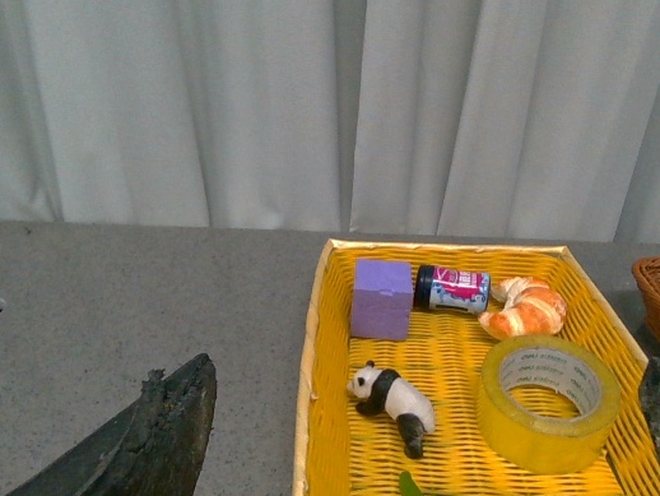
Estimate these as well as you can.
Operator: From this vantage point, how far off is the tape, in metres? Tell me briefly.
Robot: Measured from the camera, the tape is 0.376 m away.
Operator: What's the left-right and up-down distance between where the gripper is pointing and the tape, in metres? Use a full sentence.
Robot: To point right at the tape, I need to shift 0.117 m right and 0.221 m down.
